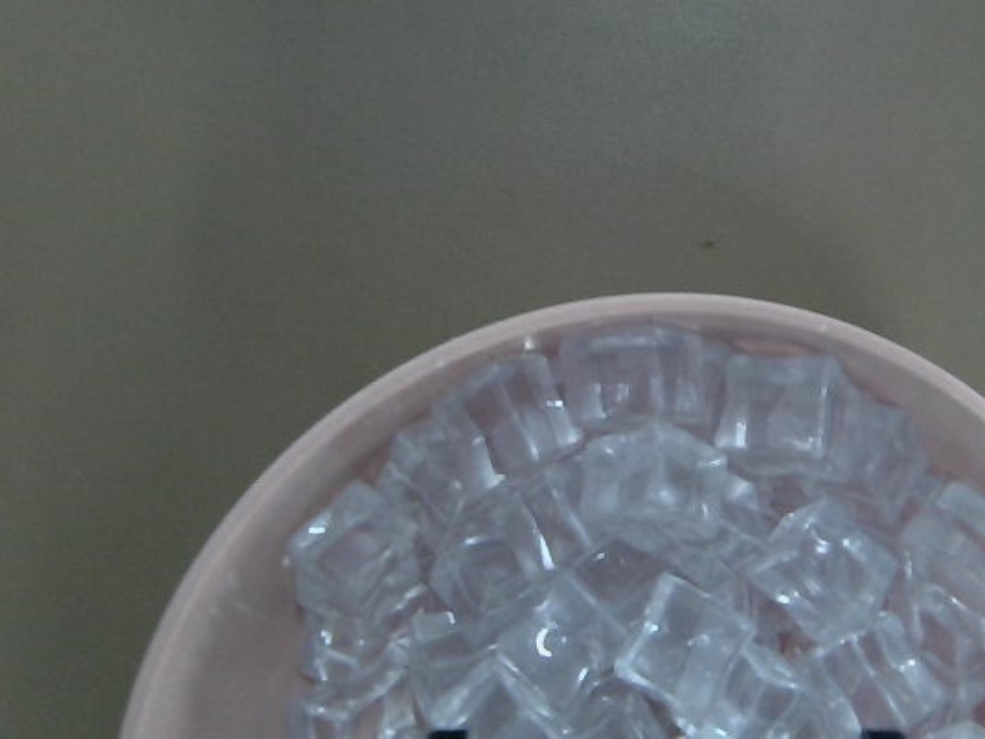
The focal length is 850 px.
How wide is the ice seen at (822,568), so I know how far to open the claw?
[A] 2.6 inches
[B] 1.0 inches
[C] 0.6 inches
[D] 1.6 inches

[B]

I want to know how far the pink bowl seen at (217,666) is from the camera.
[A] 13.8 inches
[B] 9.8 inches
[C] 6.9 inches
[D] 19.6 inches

[C]

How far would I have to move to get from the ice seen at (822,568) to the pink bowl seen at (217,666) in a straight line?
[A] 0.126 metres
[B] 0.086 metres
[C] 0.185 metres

[A]

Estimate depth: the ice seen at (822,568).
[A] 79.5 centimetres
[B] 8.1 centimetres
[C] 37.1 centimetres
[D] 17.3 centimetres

[D]

